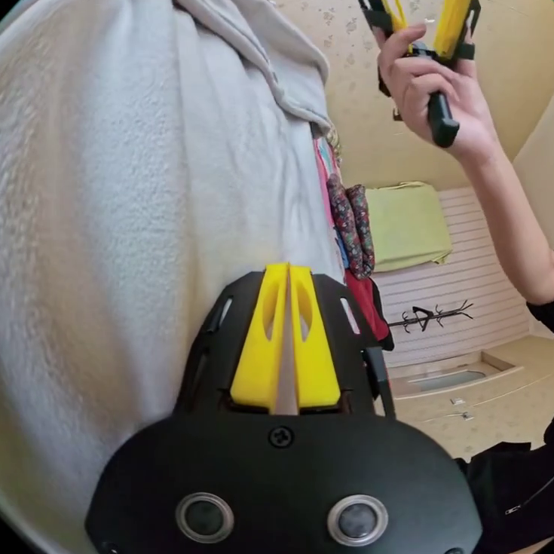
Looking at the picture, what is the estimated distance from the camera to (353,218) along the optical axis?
72.5cm

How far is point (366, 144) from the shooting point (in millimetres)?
1798

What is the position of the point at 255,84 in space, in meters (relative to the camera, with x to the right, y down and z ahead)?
(-0.030, -0.226, 0.187)

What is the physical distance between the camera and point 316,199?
340mm

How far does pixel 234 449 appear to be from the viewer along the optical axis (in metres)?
0.044

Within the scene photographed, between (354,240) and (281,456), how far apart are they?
0.744m

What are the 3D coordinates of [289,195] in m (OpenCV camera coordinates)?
(0.014, -0.099, 0.247)

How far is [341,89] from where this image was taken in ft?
3.956

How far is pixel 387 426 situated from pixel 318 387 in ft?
0.086

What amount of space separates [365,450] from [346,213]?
28.30 inches

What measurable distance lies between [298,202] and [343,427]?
266 mm

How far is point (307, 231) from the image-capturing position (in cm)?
28.8

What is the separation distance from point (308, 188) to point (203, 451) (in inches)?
13.29

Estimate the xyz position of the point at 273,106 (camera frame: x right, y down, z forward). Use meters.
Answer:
(-0.008, -0.231, 0.233)

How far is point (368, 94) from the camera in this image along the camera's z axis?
1218mm

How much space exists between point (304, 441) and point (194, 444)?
0.096ft

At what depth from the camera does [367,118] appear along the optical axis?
147.5 cm

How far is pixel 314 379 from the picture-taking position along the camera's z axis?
6.7 centimetres
